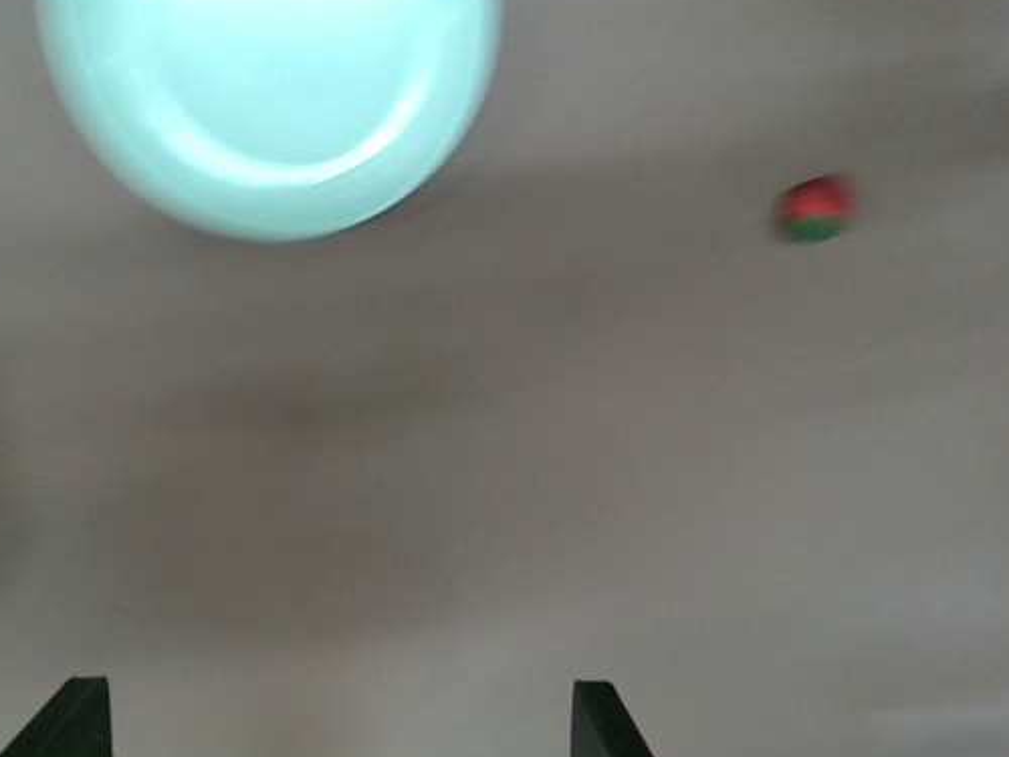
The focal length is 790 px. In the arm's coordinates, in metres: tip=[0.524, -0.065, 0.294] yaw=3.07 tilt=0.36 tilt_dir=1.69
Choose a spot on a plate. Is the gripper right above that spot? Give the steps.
Plate: at (267, 61)
Going straight down, the gripper lands at: (333, 286)
Offset right in the image ≈ -0.026 m
Offset up in the image ≈ 0.114 m
Image right, in the arm's axes = (cos(yaw), sin(yaw)) = (cos(3.07), sin(3.07)) = (-0.997, 0.072)
Image up, in the arm's axes = (-sin(yaw), cos(yaw)) = (-0.072, -0.997)
Move = offset right · image right + offset up · image up = -0.026 · (-0.997, 0.072) + 0.114 · (-0.072, -0.997) = (0.018, -0.116) m
New position = tip + move = (0.524, -0.065) + (0.018, -0.116) = (0.542, -0.181) m
Distance to move = √(0.018² + (-0.116)²) = 0.117 m
Lined up (within 0.02 m)? 0.117 ≥ 0.02, so no
